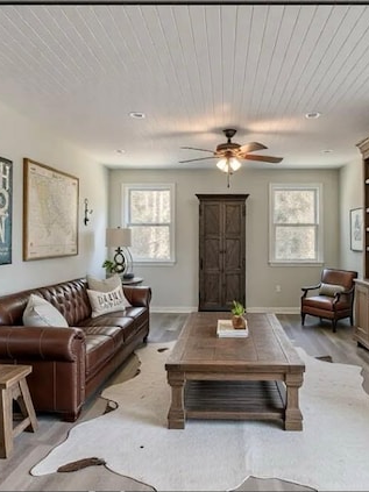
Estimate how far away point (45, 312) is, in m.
3.61
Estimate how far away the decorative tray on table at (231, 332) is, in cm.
379.7
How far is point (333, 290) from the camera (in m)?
6.52
